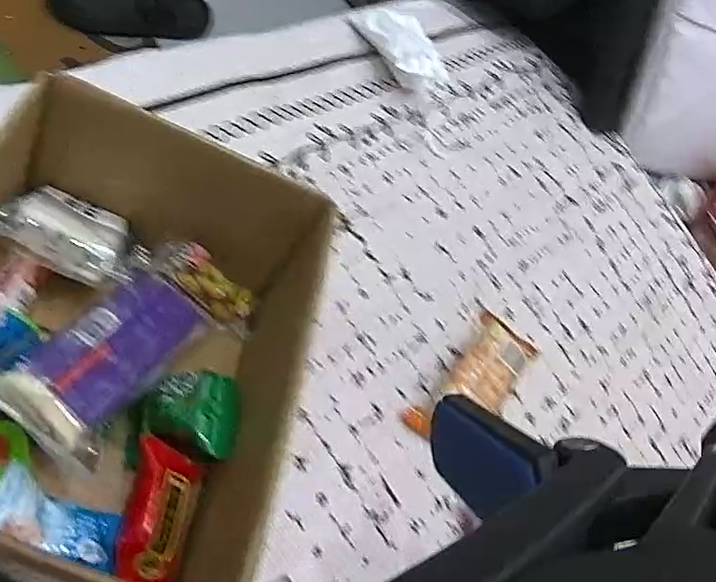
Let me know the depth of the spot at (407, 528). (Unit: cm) around 38.0 cm
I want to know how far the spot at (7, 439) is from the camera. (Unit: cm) around 27.1 cm
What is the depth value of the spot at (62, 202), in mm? around 324 mm
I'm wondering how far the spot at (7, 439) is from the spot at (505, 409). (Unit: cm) around 30.8 cm
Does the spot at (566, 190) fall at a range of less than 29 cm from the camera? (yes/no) no
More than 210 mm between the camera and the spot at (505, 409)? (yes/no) yes
